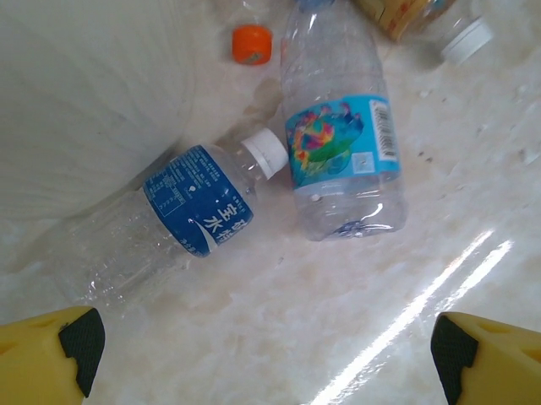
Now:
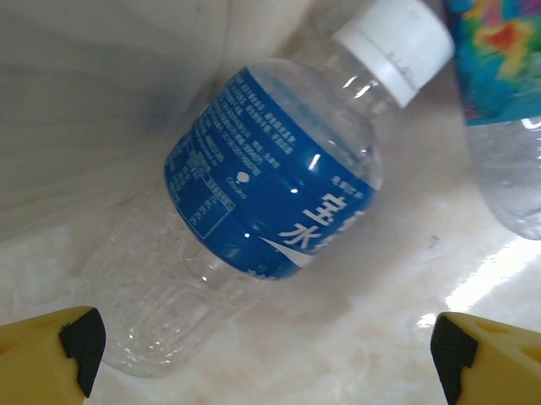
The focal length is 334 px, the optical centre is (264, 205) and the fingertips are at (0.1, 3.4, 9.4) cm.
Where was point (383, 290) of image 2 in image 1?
[251, 289]
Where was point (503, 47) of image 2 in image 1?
[301, 159]
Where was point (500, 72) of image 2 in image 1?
[301, 167]
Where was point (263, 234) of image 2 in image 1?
[196, 218]
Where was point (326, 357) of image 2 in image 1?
[210, 340]
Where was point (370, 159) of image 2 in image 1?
[250, 195]
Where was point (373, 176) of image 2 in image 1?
[250, 205]
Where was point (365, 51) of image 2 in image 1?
[253, 151]
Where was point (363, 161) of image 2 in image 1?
[247, 195]
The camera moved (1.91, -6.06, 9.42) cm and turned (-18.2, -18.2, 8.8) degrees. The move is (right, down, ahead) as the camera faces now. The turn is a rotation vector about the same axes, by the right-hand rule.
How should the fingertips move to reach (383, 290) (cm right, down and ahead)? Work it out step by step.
Match in image 1: (251, 289)
Lens distortion: small
Corrected for the turn = (251, 289) rotated by (18.2, 18.2, -8.8) degrees = (364, 175)
Parallax in y = 175 − 290 = -115 px
Pixels from centre = 175 − 205 = -30 px
Depth = (focal length × move down − pixels from centre × move ahead) ÷ parallax = (334 × (-6.06) − (-30) × 9.42) ÷ (-115) = (-2024.04 − (-282.6)) ÷ (-115) = -1741.44 ÷ (-115) = 15.1 cm
Right of the camera = (x − centre x) × depth ÷ focal length = (383 − 264) × 15.1 ÷ 334 = 5.4 cm
Down from the camera = (y − centre y) × depth ÷ focal length = (290 − 205) × 15.1 ÷ 334 = 3.8 cm
From the fingertips = (right, down, depth) − fingertips = (5.4, 3.8, 15.1) − (0.1, 3.4, 9.4) = (5.3, 0.4, 5.7) cm
Between the fingers? no
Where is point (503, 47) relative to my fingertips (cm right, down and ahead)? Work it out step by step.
Match in image 1: (301, 159)
Lens distortion: small
Corrected for the turn = (301, 159) rotated by (18.2, 18.2, -8.8) degrees = (409, 15)
Parallax in x = 409 − 503 = -94 px
Pixels from centre = 409 − 264 = 145 px
Depth = (focal length × move right − pixels from centre × move ahead) ÷ parallax = (334 × 1.91 − 145 × 9.42) ÷ (-94) = (637.94 − 1365.9) ÷ (-94) = -727.96 ÷ (-94) = 7.7 cm
Right of the camera = (x − centre x) × depth ÷ focal length = (503 − 264) × 7.7 ÷ 334 = 5.5 cm
Down from the camera = (y − centre y) × depth ÷ focal length = (47 − 205) × 7.7 ÷ 334 = -3.6 cm
From the fingertips = (right, down, depth) − fingertips = (5.5, -3.6, 7.7) − (0.1, 3.4, 9.4) = (5.4, -7.0, -1.7) cm
Between the fingers? no
